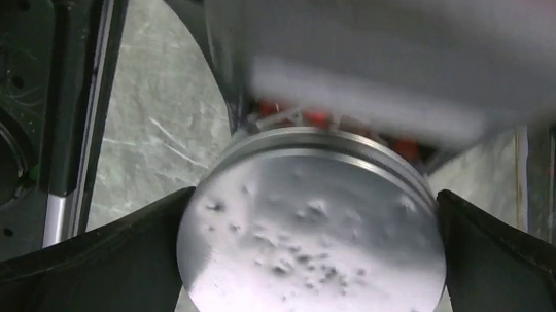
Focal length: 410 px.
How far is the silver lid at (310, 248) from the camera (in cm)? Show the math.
Actual size: about 7.9 cm
Endpoints: (179, 236), (444, 262)
Size in the image = sqrt((444 - 179)^2 + (262 - 236)^2) = 266 px
Distance = focal length * actual size / size in the image = 410 * 7.9 / 266 = 12.2 cm
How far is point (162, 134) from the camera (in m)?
0.221
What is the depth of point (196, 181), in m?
0.232
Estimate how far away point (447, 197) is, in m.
0.135
